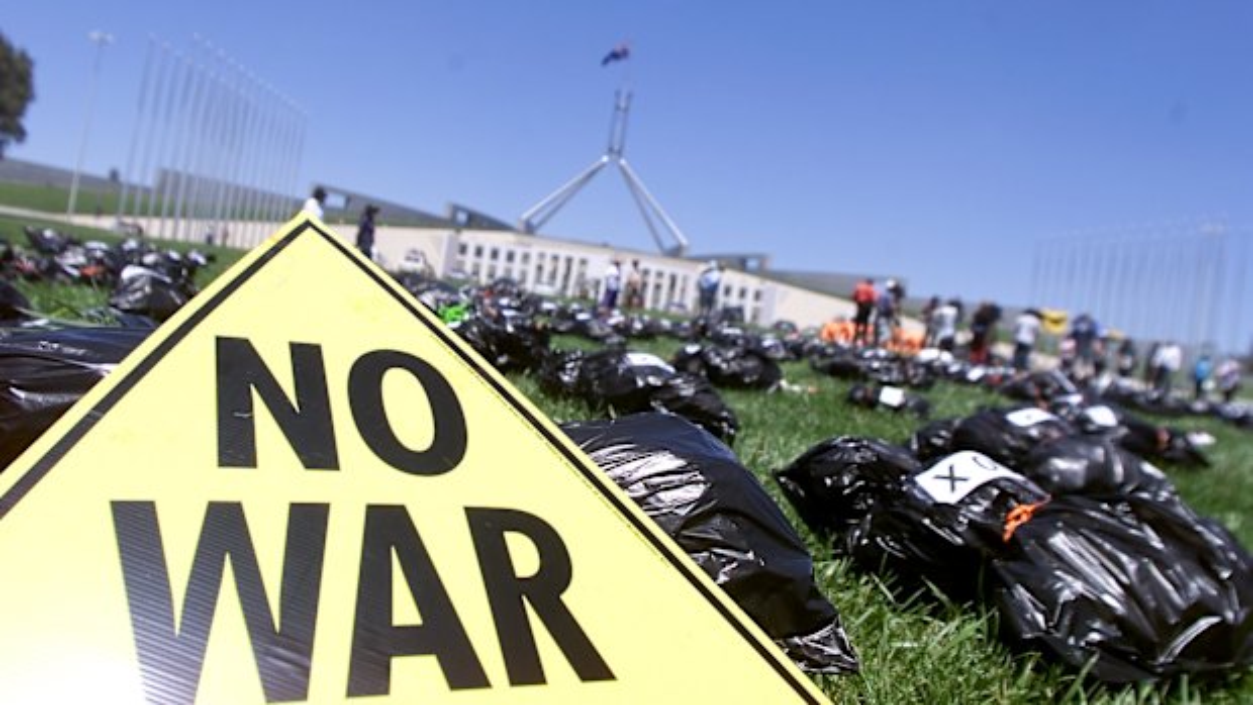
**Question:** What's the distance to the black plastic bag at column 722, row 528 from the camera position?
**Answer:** 5.7 feet from the camera.

